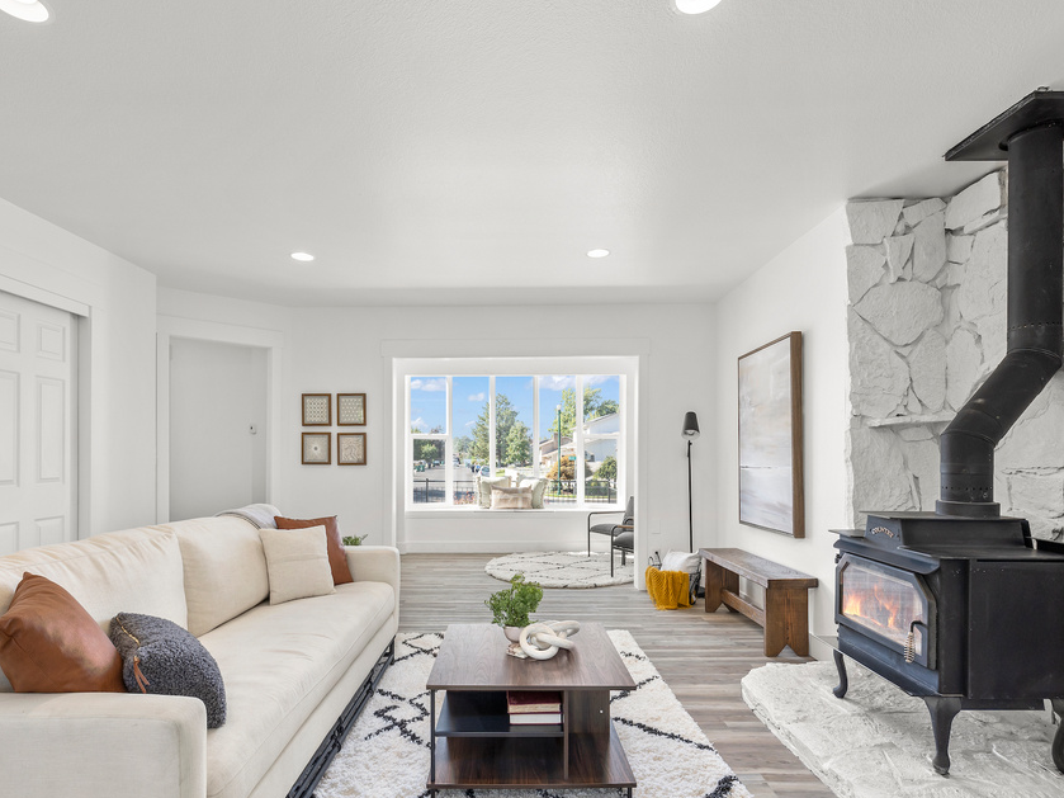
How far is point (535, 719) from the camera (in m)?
2.23
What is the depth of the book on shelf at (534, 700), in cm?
225.2
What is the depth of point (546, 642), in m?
2.46
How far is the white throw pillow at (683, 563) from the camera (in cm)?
508.6
